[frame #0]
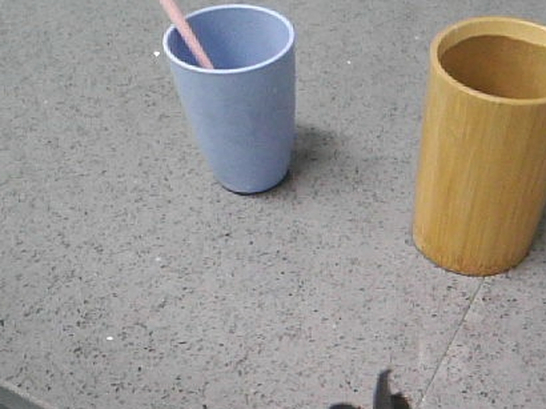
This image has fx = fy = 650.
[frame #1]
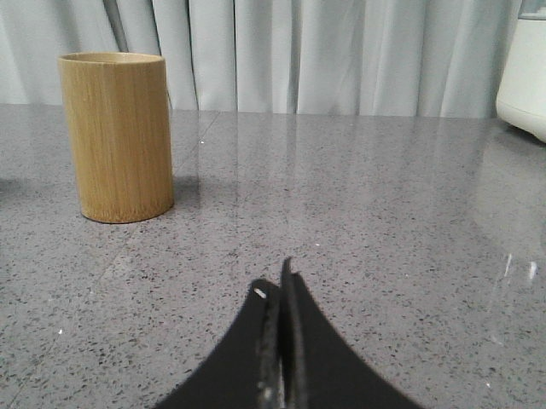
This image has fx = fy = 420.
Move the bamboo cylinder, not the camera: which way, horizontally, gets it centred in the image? right
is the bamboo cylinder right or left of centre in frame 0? right
